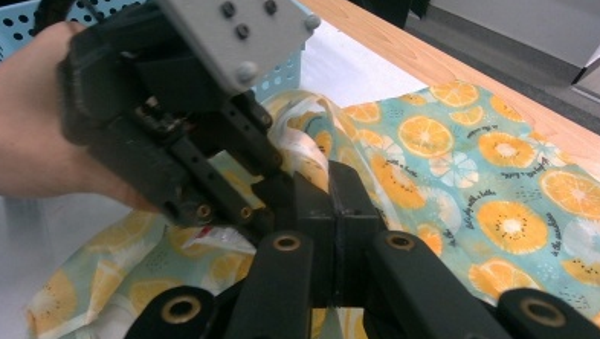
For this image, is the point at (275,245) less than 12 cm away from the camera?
yep

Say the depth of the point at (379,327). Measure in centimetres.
approximately 7.5 cm

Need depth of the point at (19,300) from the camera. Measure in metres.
approximately 0.231 m

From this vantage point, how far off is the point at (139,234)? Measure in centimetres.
approximately 23.9 cm

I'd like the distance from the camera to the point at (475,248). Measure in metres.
approximately 0.246 m

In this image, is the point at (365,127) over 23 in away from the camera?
nope

